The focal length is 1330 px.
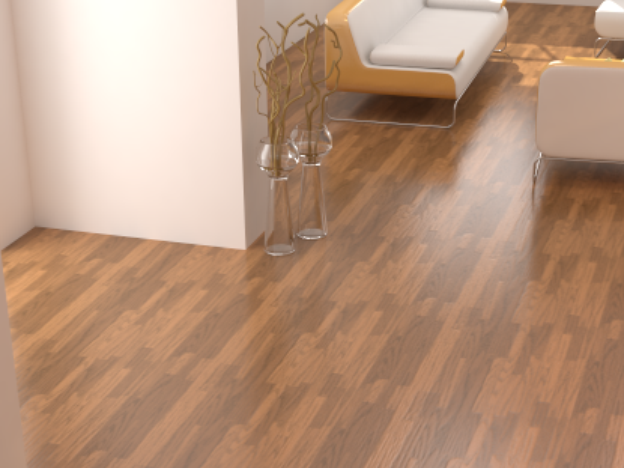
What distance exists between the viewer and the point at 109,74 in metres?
6.25

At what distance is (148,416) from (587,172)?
134 inches

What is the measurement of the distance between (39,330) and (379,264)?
1.60 m

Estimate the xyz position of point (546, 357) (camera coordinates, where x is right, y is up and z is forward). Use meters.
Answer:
(0.93, -0.49, 5.24)

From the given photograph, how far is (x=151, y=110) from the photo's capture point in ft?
20.5

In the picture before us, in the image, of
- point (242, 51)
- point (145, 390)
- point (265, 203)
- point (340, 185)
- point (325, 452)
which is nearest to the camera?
point (325, 452)

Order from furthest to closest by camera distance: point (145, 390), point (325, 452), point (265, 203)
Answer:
point (265, 203) → point (145, 390) → point (325, 452)

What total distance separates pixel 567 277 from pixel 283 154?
1.40 m

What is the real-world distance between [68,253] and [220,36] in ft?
4.15

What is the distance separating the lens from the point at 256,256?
247 inches

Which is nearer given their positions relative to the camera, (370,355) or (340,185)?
(370,355)

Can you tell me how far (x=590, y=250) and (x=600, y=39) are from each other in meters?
4.33

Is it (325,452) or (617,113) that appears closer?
(325,452)

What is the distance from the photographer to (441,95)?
8.09m

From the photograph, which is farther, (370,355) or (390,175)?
(390,175)

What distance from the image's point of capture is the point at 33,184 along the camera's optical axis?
259 inches

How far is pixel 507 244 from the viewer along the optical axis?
637cm

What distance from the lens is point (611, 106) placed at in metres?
6.89

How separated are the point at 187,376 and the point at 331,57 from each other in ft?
11.5

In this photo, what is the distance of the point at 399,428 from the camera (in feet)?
15.5

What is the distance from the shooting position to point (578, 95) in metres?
6.90

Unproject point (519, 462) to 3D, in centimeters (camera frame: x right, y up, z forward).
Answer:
(71, -78, 450)

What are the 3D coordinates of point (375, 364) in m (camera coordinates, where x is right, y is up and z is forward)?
(0.25, -0.51, 5.20)
